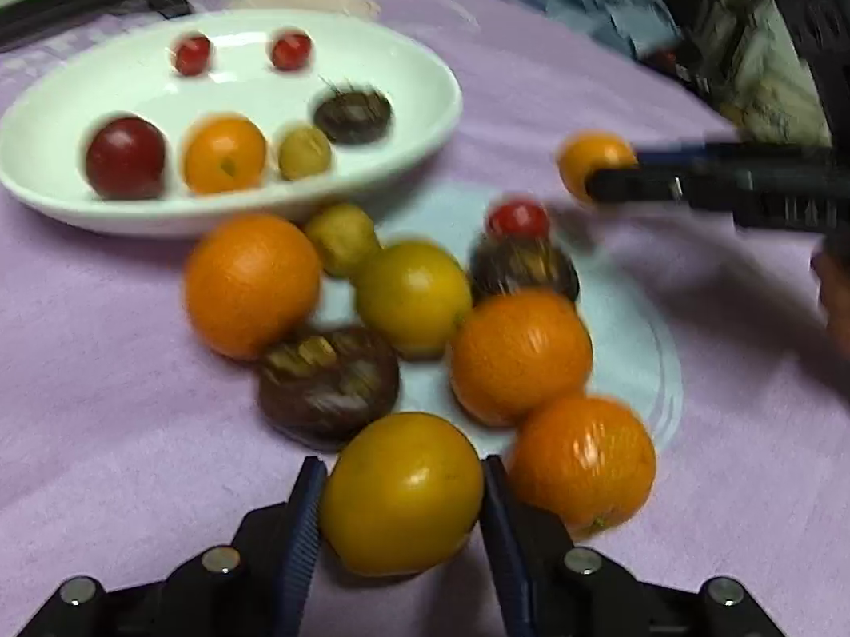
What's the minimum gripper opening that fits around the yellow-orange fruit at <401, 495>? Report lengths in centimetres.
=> Approx. 3.6 cm.
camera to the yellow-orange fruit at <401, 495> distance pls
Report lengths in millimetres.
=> Approx. 99 mm.
